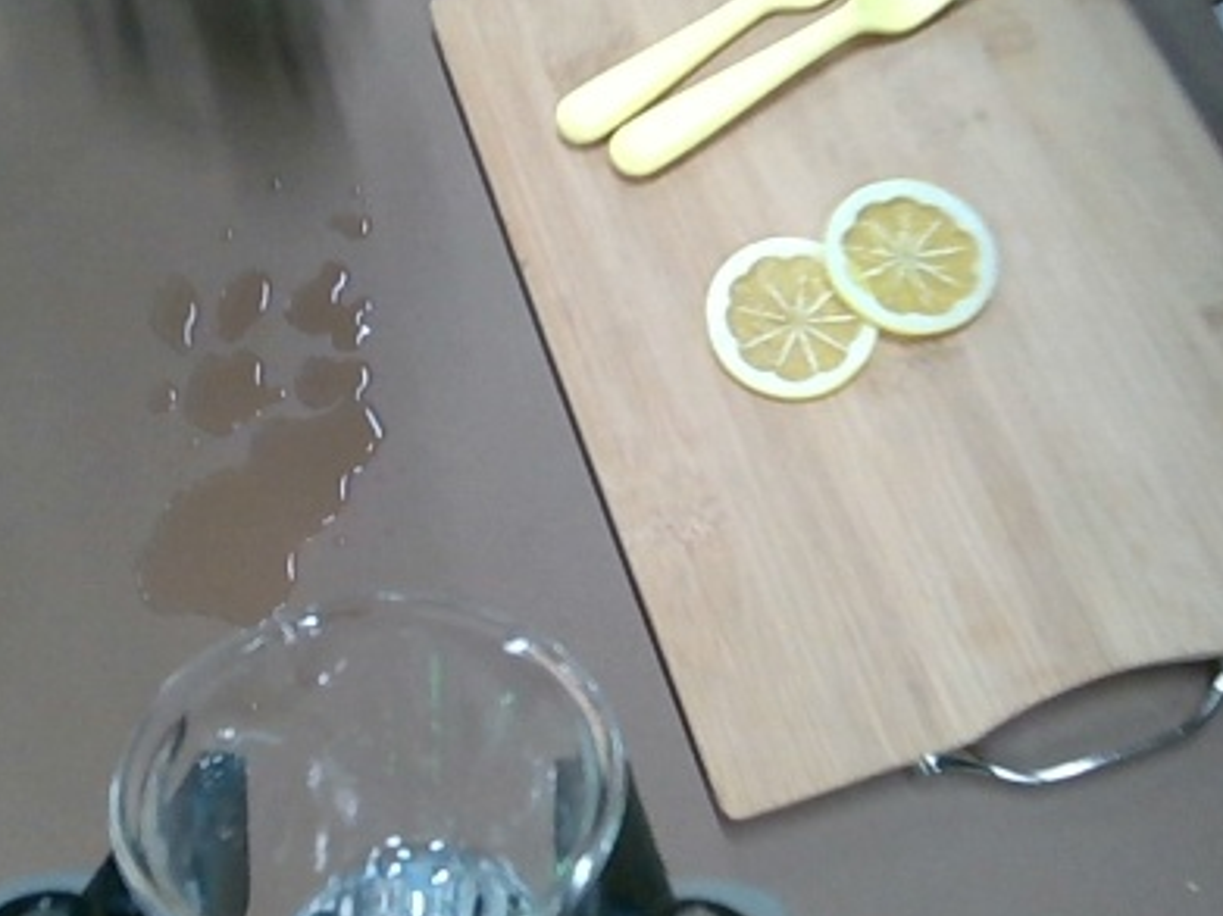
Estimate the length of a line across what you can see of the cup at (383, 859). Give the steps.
True span ≈ 5.2 cm
Edge pixels: (117, 859), (605, 859)
Apparent span = 605 − 117 = 488 px
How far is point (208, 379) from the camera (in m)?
0.47
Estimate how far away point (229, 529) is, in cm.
44.4
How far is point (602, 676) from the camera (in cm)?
40.4
